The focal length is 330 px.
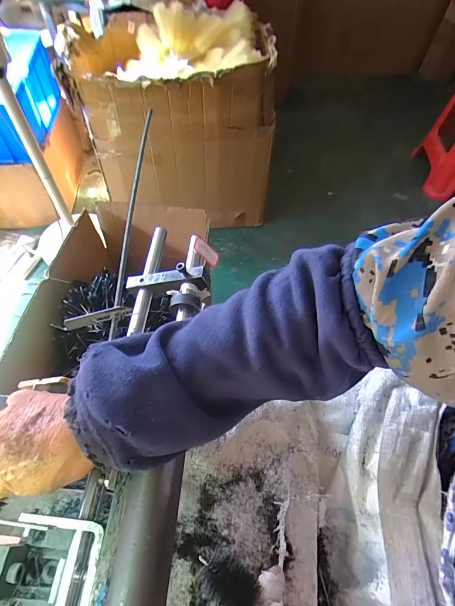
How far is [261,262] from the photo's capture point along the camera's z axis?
1395 mm

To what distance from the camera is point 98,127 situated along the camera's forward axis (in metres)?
1.084

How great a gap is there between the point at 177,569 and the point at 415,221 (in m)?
0.361

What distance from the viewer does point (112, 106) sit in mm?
1012

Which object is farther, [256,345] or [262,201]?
[262,201]

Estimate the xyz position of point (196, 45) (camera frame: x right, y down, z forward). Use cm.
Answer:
(-10.8, -90.3, 116.8)

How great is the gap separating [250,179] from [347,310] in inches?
49.01

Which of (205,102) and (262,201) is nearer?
(205,102)

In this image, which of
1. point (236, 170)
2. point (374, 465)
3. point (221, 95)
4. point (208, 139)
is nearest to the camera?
point (374, 465)

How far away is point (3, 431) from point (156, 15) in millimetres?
1435

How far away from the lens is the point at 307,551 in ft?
1.068

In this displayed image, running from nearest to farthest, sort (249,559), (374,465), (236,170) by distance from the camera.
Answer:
(249,559) < (374,465) < (236,170)

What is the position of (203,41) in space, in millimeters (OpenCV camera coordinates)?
(-85, -924, 1179)

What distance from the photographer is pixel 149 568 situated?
0.709ft

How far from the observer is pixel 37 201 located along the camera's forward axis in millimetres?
1404

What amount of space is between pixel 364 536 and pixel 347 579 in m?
0.058

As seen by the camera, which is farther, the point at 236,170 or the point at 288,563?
the point at 236,170

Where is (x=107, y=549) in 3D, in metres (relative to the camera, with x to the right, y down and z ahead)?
(-0.084, 0.173, 0.231)

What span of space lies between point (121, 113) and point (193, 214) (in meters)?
0.467

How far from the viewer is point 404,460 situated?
32.4 centimetres

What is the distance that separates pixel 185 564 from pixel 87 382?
0.719 feet

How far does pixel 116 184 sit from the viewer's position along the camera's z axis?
4.120ft

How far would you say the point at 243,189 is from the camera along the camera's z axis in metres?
1.379
